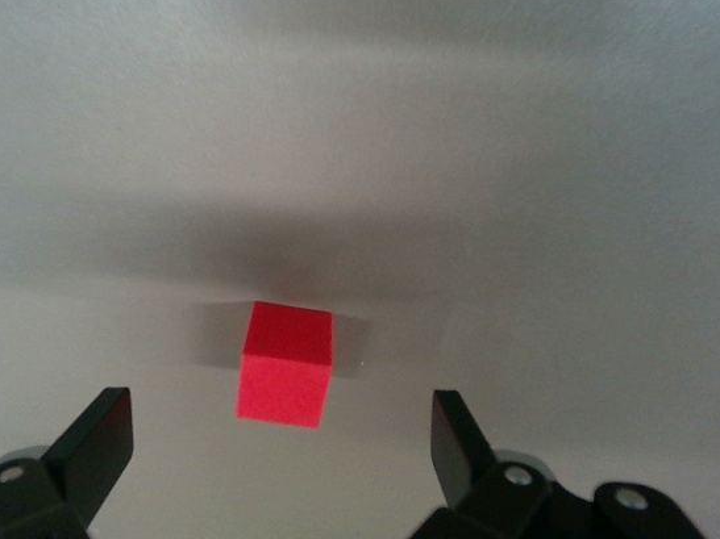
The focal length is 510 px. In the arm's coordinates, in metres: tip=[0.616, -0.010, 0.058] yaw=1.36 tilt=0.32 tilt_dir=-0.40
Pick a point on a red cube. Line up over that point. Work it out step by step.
Red cube: pixel (286, 364)
Where the gripper would land: (292, 357)
Gap right in the picture ≈ -0.002 m
Gap up in the picture ≈ -0.001 m
Picture right, in the arm's axes = (cos(yaw), sin(yaw)) = (cos(1.36), sin(1.36)) = (0.209, 0.978)
Picture up, in the arm's axes = (-sin(yaw), cos(yaw)) = (-0.978, 0.209)
Move = gap right × picture right + gap up × picture up = -0.002 × (0.209, 0.978) + (-0.001) × (-0.978, 0.209) = (0.001, -0.002) m
Goal = tip + move = (0.616, -0.010) + (0.001, -0.002) = (0.617, -0.012) m
Length of the move = √(0.001² + (-0.002)²) = 0.002 m
Lined up to begin with (within 0.02 m)? 0.002 < 0.02, so yes
